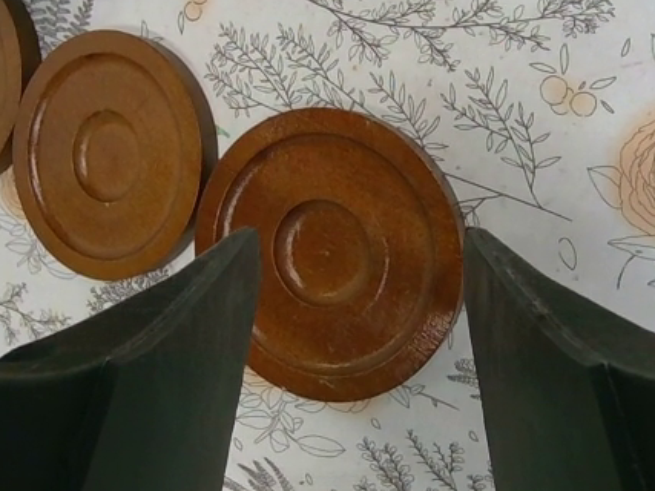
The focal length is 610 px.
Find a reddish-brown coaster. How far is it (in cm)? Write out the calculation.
Pixel: (350, 204)
Opposite edges: (274, 116), (400, 383)
Size in pixels = sqrt((400 - 274)^2 + (383 - 116)^2) = 295 px
True size ≈ 10.7 cm
Depth = focal length * true size / size in pixels = 610 * 10.7 / 295 = 22.1 cm
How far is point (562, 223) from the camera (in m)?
0.201
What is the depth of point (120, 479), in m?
0.068
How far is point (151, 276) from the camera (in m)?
0.269
